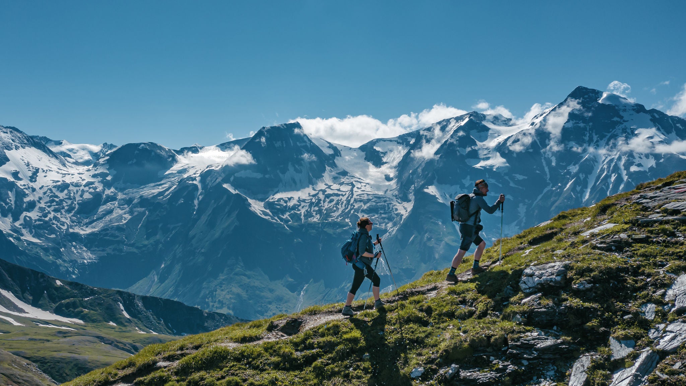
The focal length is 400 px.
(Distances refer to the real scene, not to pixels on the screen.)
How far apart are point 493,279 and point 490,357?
5.28m

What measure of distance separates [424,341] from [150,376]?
10703 mm

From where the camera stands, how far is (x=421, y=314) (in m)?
16.8

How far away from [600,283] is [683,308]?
2.51 meters

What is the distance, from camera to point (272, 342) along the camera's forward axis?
1681cm

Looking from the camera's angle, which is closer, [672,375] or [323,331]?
[672,375]

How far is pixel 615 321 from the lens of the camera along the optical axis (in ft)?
42.4

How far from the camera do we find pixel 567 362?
12.3 metres

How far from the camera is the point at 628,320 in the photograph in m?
12.7

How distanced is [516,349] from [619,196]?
15316mm

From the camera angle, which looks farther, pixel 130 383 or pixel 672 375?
pixel 130 383

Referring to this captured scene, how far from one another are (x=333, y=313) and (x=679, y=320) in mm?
13146

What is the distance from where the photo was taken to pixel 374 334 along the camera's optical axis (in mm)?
16031

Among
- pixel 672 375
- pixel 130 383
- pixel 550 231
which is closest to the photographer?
pixel 672 375

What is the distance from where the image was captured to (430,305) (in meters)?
17.4

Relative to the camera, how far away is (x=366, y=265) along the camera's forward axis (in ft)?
57.9

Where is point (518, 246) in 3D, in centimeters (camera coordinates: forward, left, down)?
(2255, -986, 300)

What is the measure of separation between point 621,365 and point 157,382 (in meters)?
15.7

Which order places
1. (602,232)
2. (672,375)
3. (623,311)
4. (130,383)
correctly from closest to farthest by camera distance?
(672,375) < (623,311) < (130,383) < (602,232)

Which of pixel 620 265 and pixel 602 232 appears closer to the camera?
pixel 620 265

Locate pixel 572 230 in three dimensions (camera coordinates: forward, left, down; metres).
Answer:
(21.19, -12.15, 1.97)

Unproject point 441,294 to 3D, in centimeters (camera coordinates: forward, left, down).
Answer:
(1850, -453, 467)

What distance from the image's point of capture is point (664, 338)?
11539 mm
